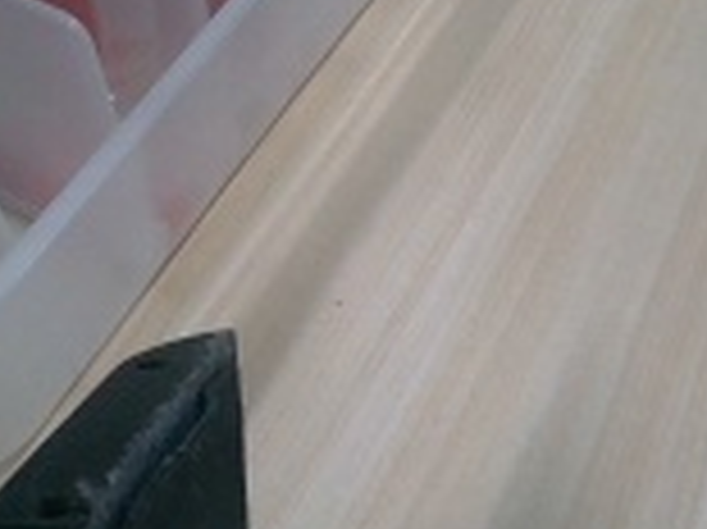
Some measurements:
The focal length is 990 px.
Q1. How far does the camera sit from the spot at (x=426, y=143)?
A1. ~22.2 cm.

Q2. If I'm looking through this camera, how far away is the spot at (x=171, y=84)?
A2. ~16.0 cm.

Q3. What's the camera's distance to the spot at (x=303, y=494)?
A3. ~17.3 cm.

